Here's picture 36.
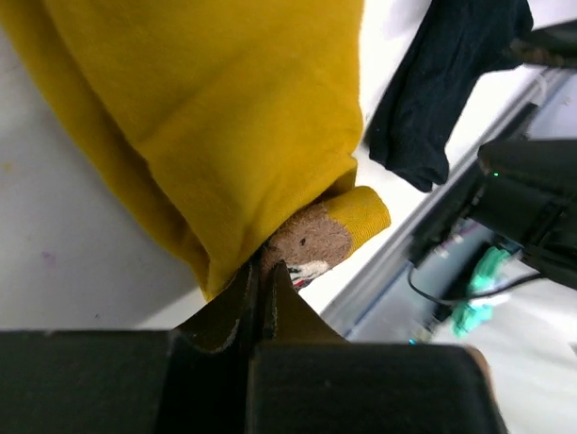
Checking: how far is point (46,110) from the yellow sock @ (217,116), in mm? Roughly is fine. 36mm.
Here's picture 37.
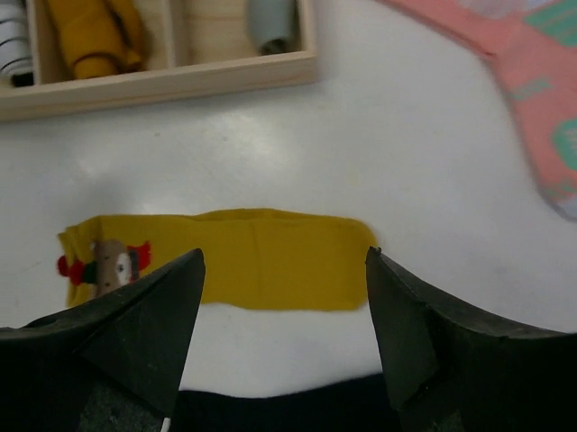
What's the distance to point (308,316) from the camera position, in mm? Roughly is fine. 315mm.
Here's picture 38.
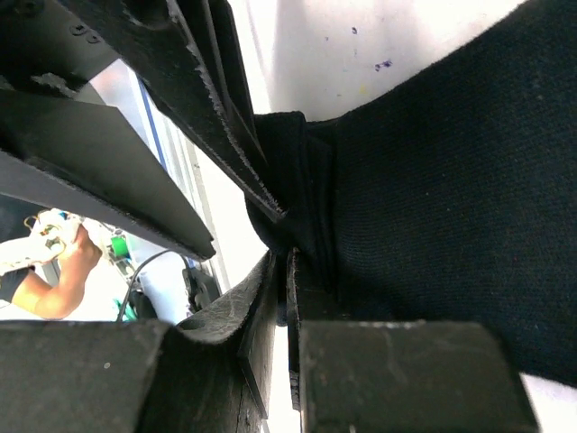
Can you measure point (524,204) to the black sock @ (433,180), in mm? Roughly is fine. 24mm.
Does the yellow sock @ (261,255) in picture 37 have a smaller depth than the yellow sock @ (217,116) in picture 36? No.
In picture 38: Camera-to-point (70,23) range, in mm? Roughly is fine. 100mm.
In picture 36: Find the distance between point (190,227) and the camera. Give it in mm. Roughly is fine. 111mm.
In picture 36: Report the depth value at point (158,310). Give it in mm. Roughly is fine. 131mm.
